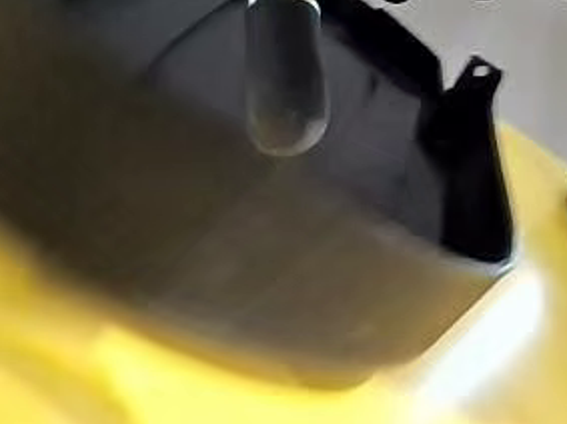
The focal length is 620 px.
Q1. Find the distance between the spot at pixel (3, 21) and the camera.
A) 13.9 cm
B) 19.5 cm
C) 9.9 cm
D) 27.3 cm
A1. A)

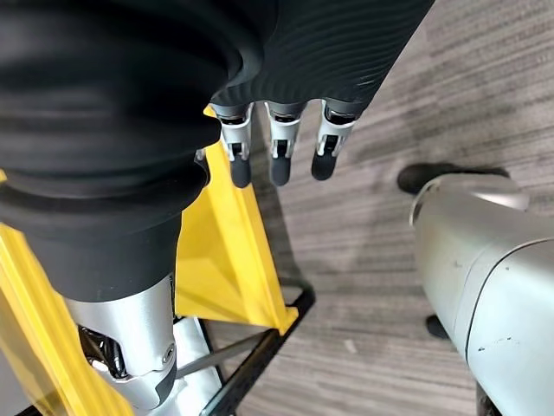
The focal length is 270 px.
Q2. Find the distance between the spot at pixel (379, 177) and the camera.
A) 37.2 cm
B) 56.0 cm
A2. B)

